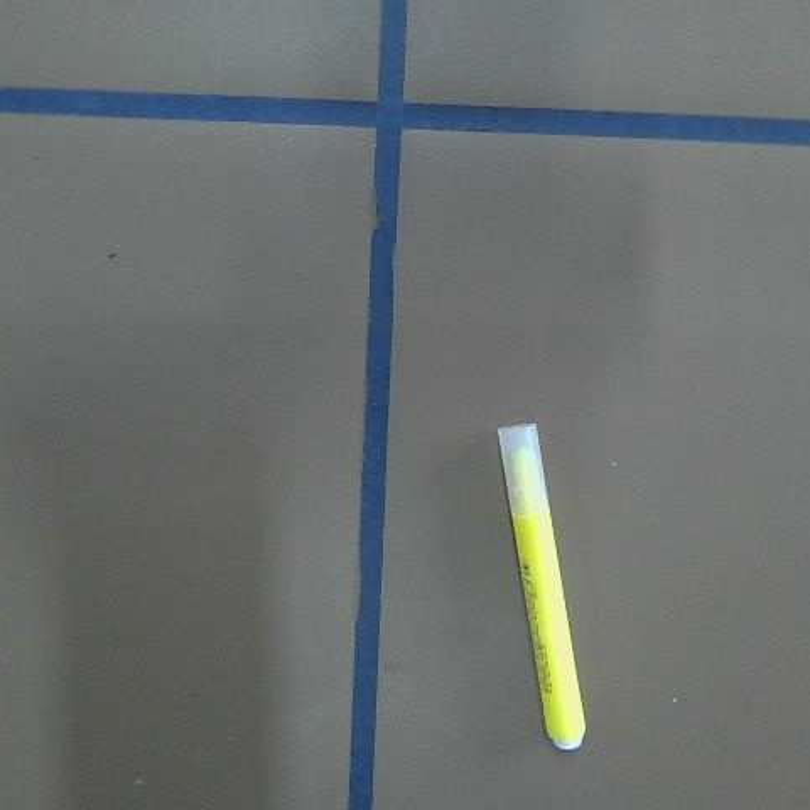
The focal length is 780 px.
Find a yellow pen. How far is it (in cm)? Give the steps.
Pixel: (542, 584)
Edge pixels: (516, 426), (569, 749)
Size in the image = √((569 - 516)² + (749 - 426)²) = 327 px
Physical size ≈ 13.5 cm
Depth = focal length · physical size / size in the image = 780 · 13.5 / 327 = 32.2 cm
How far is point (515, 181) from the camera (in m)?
0.32
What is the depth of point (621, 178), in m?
0.32
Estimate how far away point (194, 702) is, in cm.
32.7
